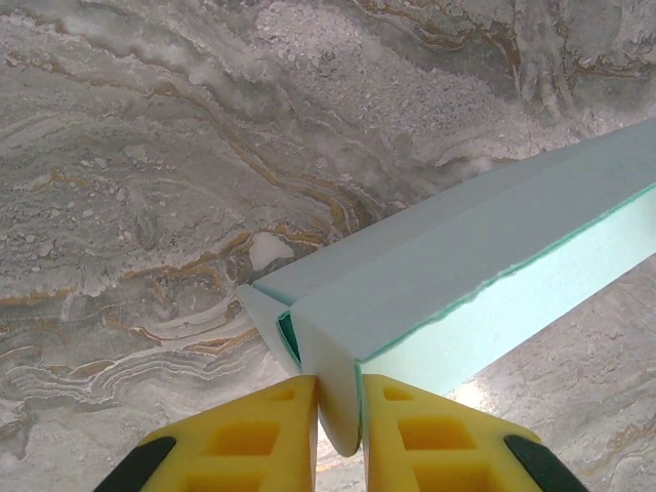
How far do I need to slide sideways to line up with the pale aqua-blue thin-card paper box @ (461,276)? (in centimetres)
right by 3.2 cm
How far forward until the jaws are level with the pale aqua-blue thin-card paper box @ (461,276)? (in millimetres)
23 mm
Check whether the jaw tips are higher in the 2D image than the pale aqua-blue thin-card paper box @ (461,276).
no
